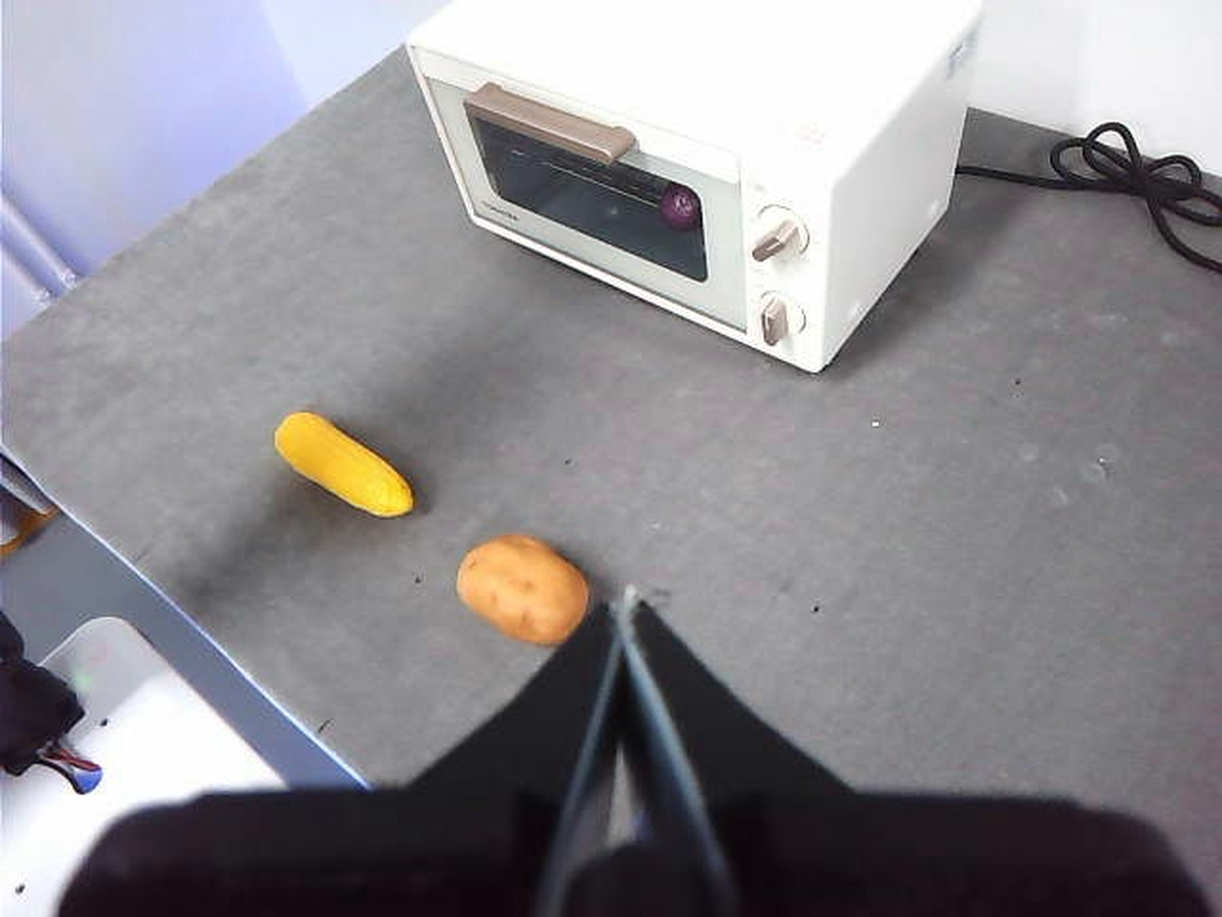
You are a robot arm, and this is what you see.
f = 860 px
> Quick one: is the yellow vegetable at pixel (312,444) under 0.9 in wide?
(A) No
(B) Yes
(A)
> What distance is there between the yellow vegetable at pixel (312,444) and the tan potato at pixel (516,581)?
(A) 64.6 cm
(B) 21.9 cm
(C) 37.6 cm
(B)
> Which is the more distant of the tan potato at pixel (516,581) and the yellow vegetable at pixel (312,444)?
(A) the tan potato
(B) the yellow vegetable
(B)
